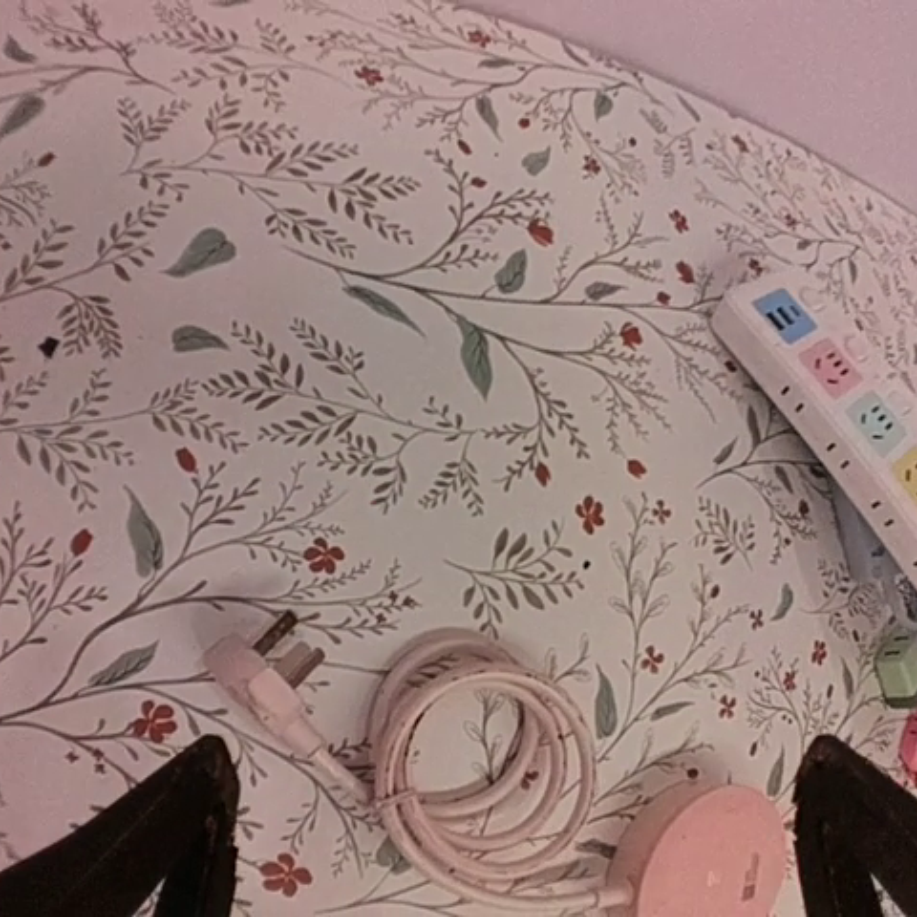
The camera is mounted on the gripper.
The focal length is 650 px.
Comparing distances from the fingertips to the white power strip at pixel (x=854, y=411) and to the plug at pixel (x=260, y=686), the shorter one belongs to the plug.
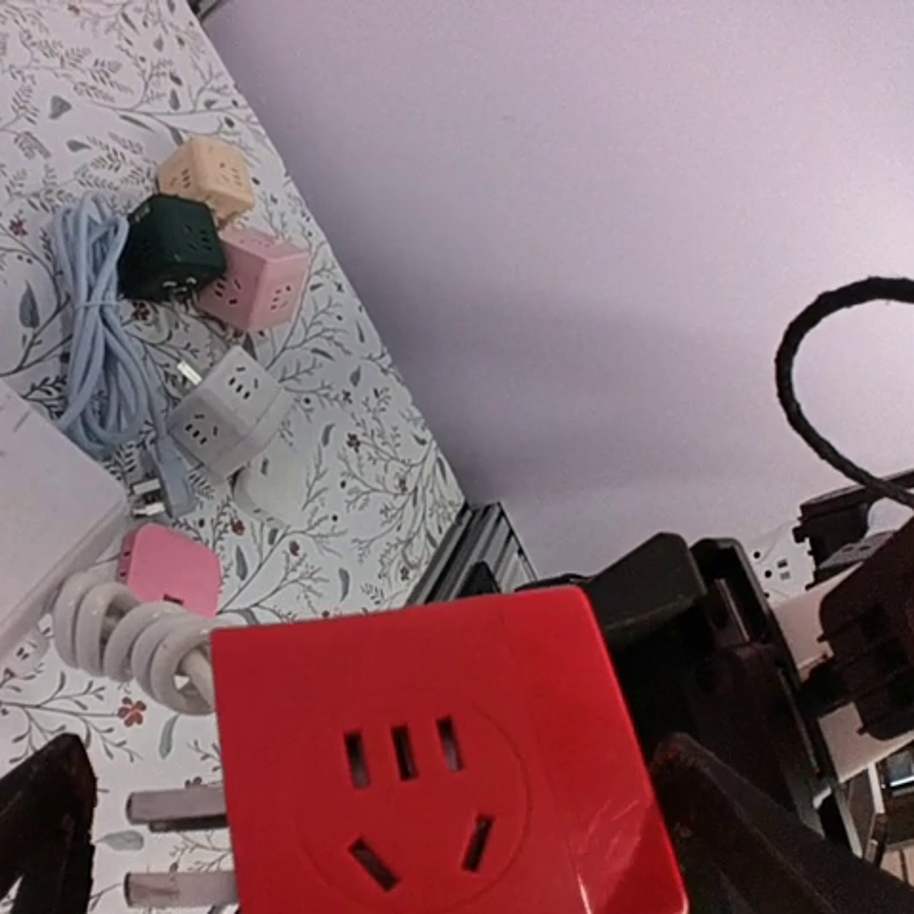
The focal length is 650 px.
Comparing distances from the fingertips to the red cube socket at pixel (x=427, y=760) and to the plug at pixel (x=229, y=417), the shorter one belongs to the red cube socket.
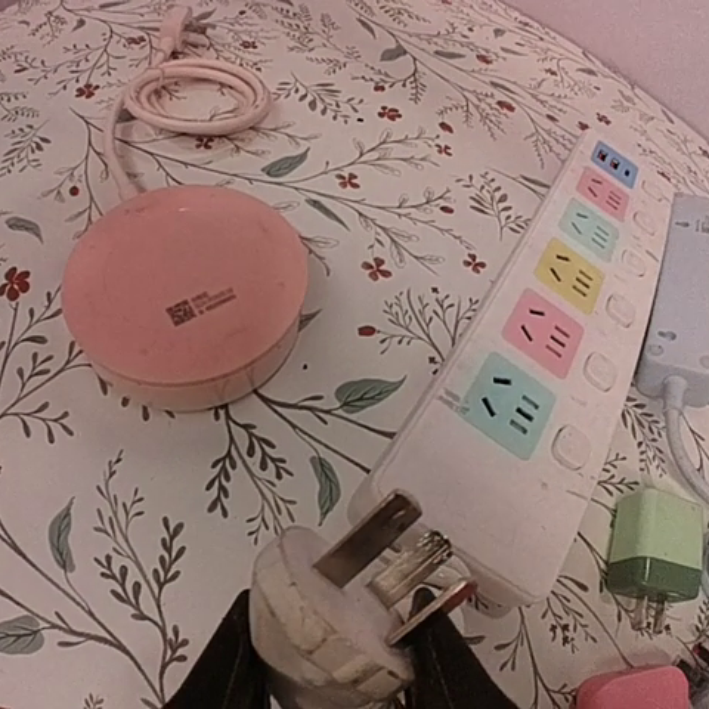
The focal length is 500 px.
Comparing distances from the fingertips to the white power strip at pixel (x=499, y=451) and to the plug at pixel (x=655, y=564), the shorter one belongs to the white power strip.
